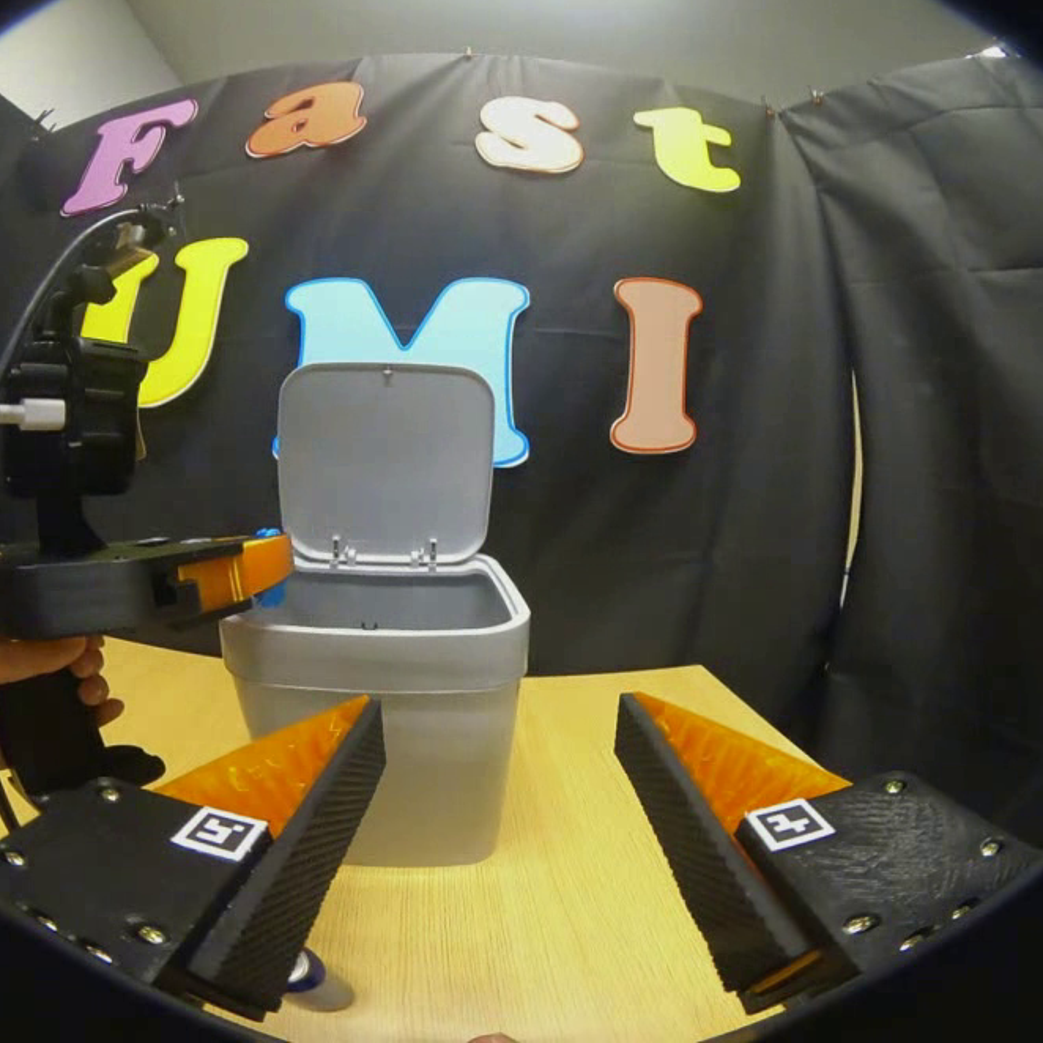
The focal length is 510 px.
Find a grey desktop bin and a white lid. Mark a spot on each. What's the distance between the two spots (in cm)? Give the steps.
Grey desktop bin: pixel (386, 501), depth ≈ 43.4 cm
White lid: pixel (386, 423), depth ≈ 41.4 cm
Offset across the image ≈ 7.5 cm
Depth offset = 43.4 − 41.4 = 2.0 cm
Total distance = √(offset across the image² + depth offset²) = √(7.5² + 2.0²) = 7.8 cm
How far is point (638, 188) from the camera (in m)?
0.642
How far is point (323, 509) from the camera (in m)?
0.424
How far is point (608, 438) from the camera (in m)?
0.689
